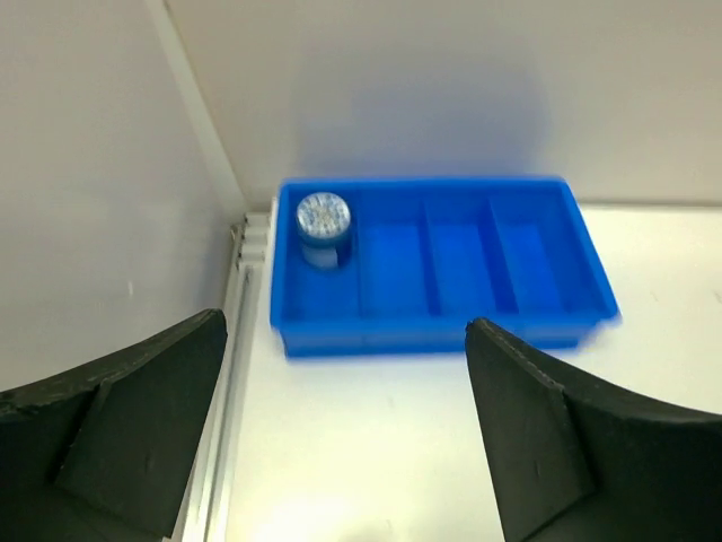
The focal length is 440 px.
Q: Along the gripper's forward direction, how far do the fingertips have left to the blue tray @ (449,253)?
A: 0.30 meters
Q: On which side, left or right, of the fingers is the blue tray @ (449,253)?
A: Right
